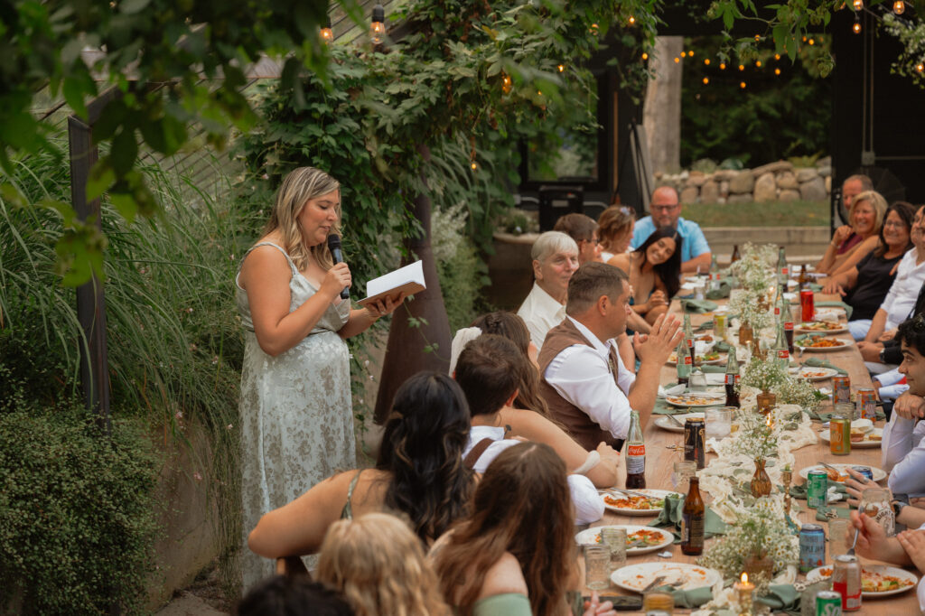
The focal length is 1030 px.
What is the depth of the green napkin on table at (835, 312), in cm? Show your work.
Edges: (814, 310), (852, 310)
Actual size ~ 25.2 cm
Size in pixels = 852 - 814 = 38 px
Depth = focal length * actual size / size in pixels = 1030 * 25.2 / 38 = 683.1 cm
